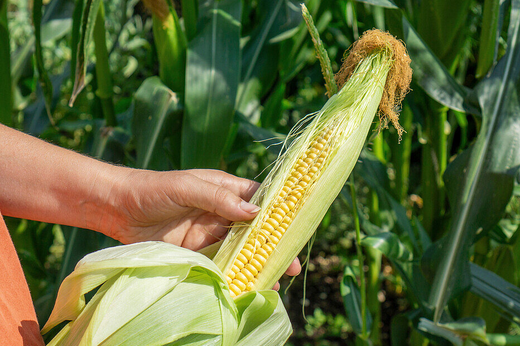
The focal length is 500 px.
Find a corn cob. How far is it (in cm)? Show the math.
Position in the image: (314, 164)
Endpoints: (232, 293), (398, 41)
Apparent span = sqrt((398 - 232)^2 + (293 - 41)^2) = 302 px
True span ≈ 24.0 cm
Distance from the camera = focal length * true span / apparent span = 500 * 24.0 / 302 = 39.7 cm
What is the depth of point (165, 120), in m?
0.544
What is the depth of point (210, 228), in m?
0.469
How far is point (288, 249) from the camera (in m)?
0.401
